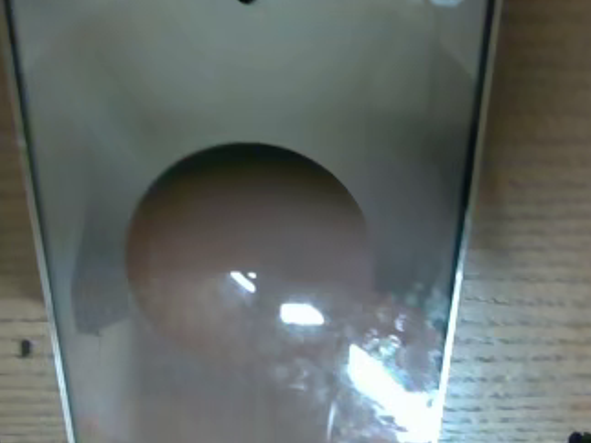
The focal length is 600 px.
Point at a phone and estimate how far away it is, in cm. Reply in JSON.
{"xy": [251, 88], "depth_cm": 9.5}
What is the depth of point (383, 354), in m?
0.116
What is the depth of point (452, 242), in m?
0.106
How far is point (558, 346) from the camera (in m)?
0.127
